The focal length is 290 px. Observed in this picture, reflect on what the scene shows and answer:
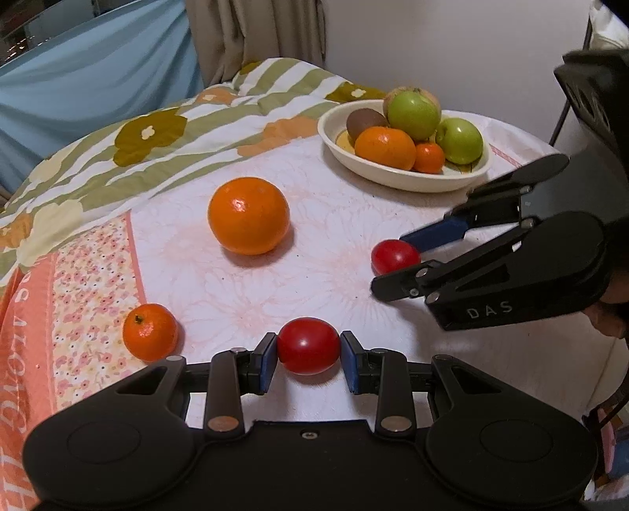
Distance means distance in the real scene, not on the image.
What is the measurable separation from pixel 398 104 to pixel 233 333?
0.833 ft

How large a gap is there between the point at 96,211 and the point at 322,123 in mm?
604

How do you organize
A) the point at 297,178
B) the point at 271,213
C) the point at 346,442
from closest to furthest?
the point at 346,442 → the point at 271,213 → the point at 297,178

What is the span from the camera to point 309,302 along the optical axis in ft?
0.652

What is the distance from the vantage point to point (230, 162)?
634 millimetres

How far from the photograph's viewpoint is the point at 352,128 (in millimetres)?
298

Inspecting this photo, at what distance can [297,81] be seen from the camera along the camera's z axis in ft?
3.069

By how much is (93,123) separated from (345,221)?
143.0 centimetres

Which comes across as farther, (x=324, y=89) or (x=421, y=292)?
(x=324, y=89)

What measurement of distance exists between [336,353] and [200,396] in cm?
8.7

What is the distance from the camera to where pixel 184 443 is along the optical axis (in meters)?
0.051

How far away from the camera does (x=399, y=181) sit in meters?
0.243

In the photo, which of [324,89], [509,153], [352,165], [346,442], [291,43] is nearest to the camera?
[346,442]

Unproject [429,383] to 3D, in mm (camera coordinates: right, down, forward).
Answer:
(43, 39, 94)

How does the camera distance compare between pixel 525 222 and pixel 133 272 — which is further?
pixel 133 272

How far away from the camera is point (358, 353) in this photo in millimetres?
116

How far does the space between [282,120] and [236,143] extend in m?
0.156

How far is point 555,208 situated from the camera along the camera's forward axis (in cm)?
10.3

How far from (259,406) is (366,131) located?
244mm

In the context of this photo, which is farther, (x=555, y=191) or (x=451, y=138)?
(x=451, y=138)

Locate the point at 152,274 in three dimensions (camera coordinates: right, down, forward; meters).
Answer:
(-0.131, 0.001, 0.220)

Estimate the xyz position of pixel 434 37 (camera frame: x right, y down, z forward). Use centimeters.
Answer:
(44.9, -84.9, 72.5)

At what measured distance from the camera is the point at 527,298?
0.088m
